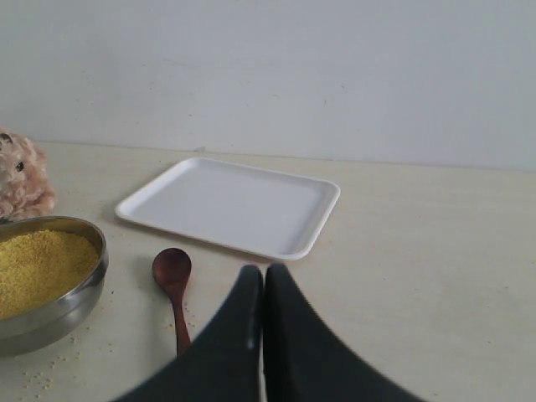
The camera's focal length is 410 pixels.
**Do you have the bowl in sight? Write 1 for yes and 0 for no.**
1

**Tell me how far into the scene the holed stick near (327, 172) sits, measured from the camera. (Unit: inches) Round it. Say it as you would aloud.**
not in the image

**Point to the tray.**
(230, 205)

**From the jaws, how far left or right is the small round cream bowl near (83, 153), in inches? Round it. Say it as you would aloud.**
no small round cream bowl visible

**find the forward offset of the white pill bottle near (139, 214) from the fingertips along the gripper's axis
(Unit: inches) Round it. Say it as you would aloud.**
not in the image

